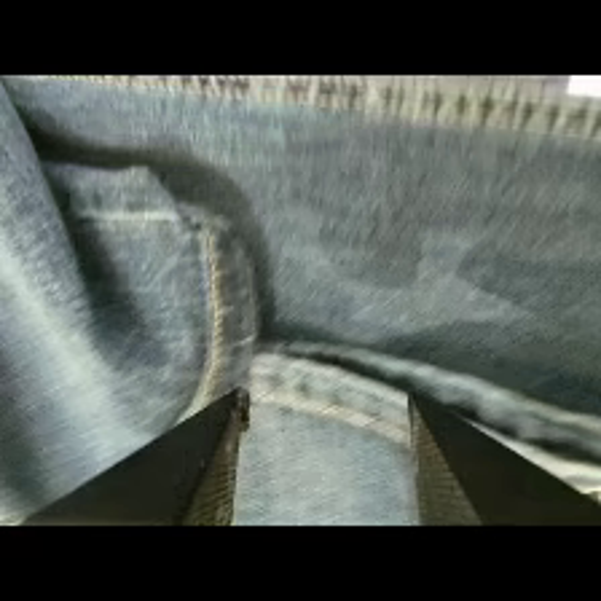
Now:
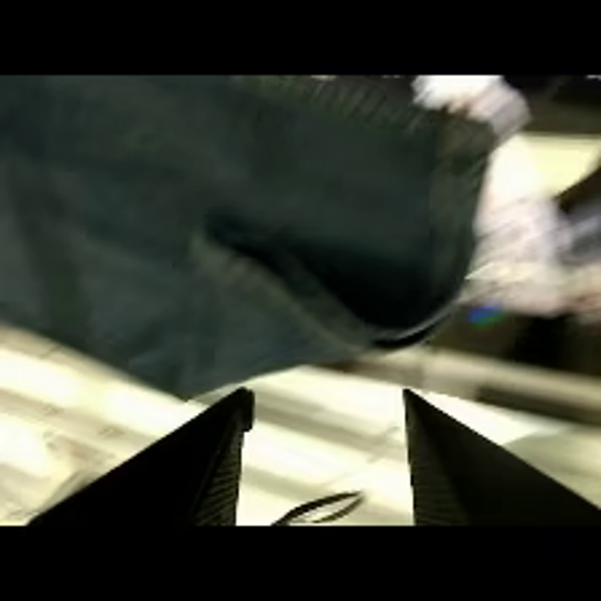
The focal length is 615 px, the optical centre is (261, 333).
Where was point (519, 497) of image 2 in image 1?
on the gripper
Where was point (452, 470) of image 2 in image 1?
on the gripper
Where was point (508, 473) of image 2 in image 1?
on the gripper
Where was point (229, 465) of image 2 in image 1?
on the gripper
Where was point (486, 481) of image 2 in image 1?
on the gripper
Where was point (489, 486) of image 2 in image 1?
on the gripper
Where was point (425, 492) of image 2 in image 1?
on the gripper
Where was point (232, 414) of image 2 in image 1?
on the gripper
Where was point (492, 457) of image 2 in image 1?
on the gripper
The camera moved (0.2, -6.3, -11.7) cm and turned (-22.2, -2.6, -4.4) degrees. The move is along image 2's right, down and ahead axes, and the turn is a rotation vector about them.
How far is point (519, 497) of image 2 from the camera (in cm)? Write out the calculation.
Match in image 1: it moves with the camera, so can't triangulate
Depth ≈ 10.5 cm
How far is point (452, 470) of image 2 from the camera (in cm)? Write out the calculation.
Match in image 1: it moves with the camera, so can't triangulate
Depth ≈ 12.1 cm
